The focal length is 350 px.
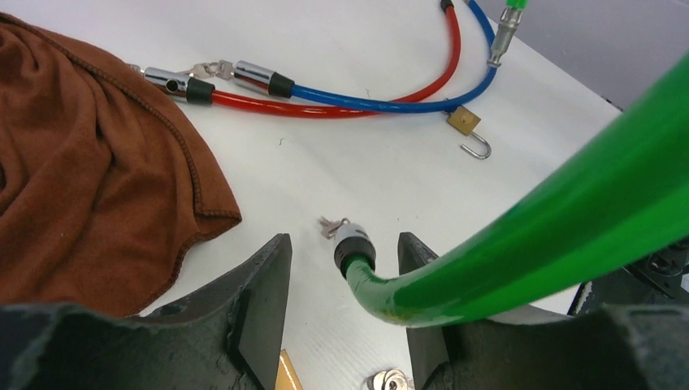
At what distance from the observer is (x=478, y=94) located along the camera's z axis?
475mm

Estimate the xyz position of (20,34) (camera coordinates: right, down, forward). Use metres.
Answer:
(-0.281, -0.138, 0.298)

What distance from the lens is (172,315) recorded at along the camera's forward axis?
0.224 feet

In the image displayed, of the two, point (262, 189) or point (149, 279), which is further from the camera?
point (262, 189)

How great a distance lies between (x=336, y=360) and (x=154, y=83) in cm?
29.0

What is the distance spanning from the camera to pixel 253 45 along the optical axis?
417 mm

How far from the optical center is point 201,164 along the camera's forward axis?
29.6cm

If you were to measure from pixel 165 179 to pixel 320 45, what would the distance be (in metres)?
0.270

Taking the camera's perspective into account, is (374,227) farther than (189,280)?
Yes

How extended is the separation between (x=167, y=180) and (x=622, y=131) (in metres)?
0.301

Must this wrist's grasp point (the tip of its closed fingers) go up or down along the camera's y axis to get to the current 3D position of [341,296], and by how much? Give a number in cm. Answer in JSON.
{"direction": "down", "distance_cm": 6.0}

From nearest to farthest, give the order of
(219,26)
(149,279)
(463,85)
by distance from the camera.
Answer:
1. (149,279)
2. (219,26)
3. (463,85)

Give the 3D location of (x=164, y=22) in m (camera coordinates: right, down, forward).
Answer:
(-0.213, -0.200, 0.399)

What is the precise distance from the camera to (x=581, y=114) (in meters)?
0.529

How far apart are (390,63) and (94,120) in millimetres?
343

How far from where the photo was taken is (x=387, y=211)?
1.096ft

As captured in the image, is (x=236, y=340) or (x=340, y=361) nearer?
(x=236, y=340)

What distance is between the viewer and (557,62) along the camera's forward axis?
0.662 meters

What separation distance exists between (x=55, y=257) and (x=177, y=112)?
0.152m

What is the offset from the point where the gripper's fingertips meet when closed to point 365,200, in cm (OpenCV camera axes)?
(1.6, -1.5, 18.5)

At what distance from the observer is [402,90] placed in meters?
0.443

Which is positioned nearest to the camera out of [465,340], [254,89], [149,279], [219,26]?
[465,340]

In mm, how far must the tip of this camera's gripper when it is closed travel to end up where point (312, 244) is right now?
151

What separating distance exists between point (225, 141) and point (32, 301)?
0.598 feet

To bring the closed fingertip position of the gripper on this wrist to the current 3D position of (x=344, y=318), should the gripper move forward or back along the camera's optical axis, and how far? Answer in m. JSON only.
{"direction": "forward", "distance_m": 0.120}

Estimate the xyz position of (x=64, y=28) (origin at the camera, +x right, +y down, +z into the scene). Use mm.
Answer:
(-292, -171, 355)

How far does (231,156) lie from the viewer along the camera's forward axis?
32.2 cm
